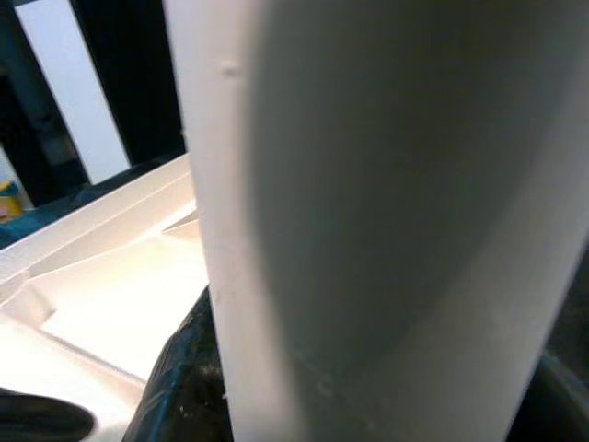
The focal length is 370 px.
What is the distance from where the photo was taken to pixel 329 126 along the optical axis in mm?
43

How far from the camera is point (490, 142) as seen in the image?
0.04m

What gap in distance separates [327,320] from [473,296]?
0.067 ft

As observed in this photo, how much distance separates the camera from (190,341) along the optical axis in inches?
2.55

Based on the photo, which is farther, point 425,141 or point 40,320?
point 40,320

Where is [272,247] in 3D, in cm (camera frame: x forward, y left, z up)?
(5.1, 0.3, -0.4)

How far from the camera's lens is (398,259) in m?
0.05

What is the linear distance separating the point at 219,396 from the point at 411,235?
0.133ft

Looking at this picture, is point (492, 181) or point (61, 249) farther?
point (61, 249)

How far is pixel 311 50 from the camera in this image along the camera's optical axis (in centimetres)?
4.1

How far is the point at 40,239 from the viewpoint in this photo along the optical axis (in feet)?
1.14

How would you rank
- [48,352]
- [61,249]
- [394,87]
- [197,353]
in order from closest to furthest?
[394,87]
[197,353]
[48,352]
[61,249]

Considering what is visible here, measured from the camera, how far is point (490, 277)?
0.05 metres

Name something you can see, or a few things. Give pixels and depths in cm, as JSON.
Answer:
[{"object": "leg", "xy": [387, 203], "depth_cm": 4.5}]

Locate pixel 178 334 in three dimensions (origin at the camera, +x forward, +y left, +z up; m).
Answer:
(0.068, 0.021, -0.021)

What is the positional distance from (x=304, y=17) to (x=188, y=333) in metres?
0.05

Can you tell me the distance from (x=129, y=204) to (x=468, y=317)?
0.42 metres

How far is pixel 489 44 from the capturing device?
41mm
